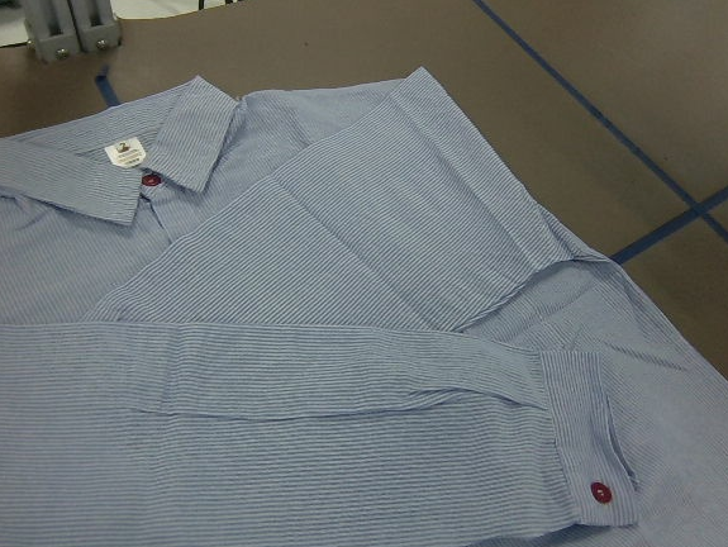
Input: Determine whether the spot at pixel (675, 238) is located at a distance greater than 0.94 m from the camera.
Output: no
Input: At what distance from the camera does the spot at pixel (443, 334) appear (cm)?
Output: 39.8
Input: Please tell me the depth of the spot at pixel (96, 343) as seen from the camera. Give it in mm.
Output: 358
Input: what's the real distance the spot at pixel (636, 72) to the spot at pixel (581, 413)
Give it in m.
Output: 0.407
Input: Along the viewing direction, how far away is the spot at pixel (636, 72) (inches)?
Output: 24.3
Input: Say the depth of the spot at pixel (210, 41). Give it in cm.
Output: 52.9
